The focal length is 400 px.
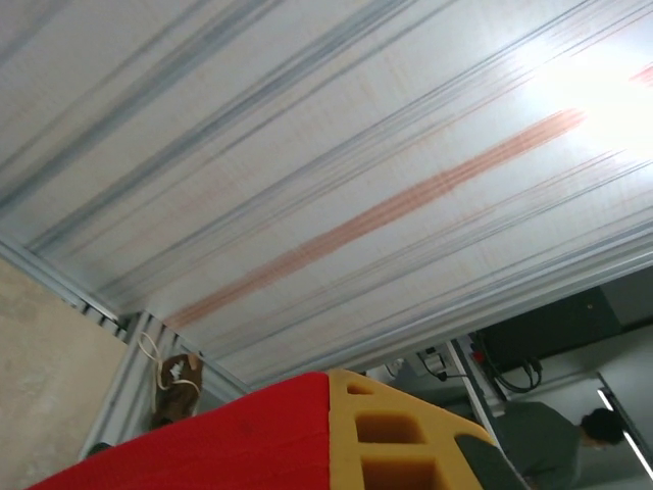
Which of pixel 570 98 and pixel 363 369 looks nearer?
pixel 570 98

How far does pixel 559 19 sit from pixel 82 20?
0.501 m

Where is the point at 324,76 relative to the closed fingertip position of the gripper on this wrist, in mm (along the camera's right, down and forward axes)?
(2, -222, 353)

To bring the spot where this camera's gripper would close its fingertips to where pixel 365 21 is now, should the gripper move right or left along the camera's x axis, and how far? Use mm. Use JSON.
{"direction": "right", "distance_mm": 45}

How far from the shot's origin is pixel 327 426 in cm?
6.6

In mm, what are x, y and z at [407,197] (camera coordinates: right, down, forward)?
(117, -61, 545)

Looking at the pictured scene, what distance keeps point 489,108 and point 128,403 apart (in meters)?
0.622

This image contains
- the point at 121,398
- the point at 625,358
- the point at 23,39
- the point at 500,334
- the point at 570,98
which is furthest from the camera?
the point at 625,358

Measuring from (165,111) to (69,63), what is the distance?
0.107m

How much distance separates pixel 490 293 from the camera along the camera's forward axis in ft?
2.131

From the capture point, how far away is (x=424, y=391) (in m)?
3.153

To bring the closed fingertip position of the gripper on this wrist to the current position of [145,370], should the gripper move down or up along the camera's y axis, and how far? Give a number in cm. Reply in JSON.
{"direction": "down", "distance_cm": 16.3}

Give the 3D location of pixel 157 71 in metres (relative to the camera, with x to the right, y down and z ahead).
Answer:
(-0.183, -0.190, 0.439)

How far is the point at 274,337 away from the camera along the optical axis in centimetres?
71.4

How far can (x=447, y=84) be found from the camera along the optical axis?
0.455 metres

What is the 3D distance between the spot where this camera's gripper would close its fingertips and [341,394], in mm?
17

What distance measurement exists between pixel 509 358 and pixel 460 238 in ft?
1.358

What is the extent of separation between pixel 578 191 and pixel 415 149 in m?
0.243

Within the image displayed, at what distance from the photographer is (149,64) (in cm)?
43.4

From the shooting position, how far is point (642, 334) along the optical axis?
2.844 metres

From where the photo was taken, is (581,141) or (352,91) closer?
(352,91)

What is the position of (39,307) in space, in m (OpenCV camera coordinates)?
(-0.368, 0.085, 0.511)

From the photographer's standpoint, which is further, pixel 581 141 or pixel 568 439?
pixel 568 439

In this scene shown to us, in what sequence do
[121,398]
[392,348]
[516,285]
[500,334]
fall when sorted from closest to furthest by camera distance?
[121,398]
[516,285]
[392,348]
[500,334]

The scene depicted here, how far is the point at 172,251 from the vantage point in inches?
23.23

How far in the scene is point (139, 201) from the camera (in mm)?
537

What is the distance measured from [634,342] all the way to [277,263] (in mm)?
3332
